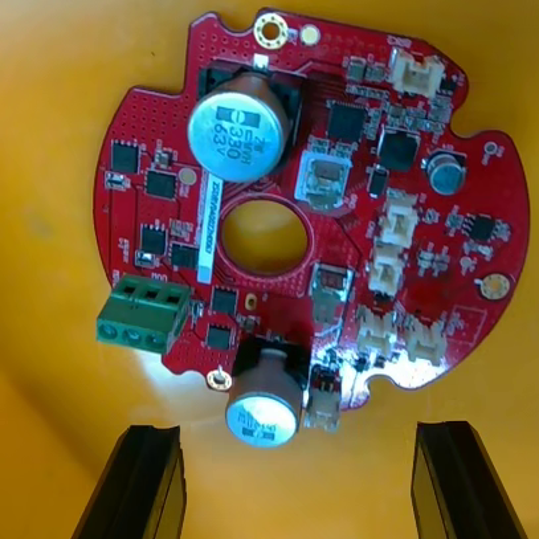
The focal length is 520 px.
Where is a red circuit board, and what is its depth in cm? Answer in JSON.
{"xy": [442, 269], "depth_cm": 10.8}
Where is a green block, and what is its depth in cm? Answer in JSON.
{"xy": [139, 313], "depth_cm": 10.8}
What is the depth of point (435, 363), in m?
0.109
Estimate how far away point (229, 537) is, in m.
0.172
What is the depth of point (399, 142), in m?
0.095
